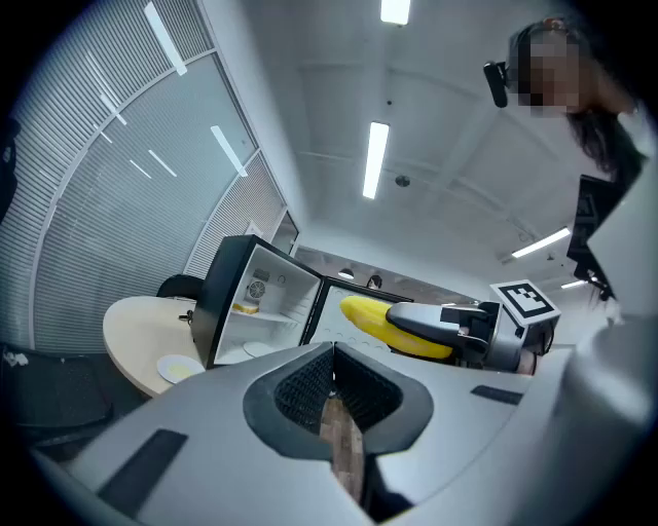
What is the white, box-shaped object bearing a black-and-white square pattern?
It is a cube bearing a fiducial marker.

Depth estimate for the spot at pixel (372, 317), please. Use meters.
approx. 0.18 metres

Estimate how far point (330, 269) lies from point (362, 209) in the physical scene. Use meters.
approx. 1.65 metres

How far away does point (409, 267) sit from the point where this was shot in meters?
approx. 2.94 metres

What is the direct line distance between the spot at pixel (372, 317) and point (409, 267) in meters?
approx. 3.16 metres

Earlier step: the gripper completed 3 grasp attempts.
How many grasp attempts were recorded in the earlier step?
3 grasp attempts

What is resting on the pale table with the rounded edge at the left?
A white plate is resting on the pale table.

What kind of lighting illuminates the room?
Bright artificial ceiling lights

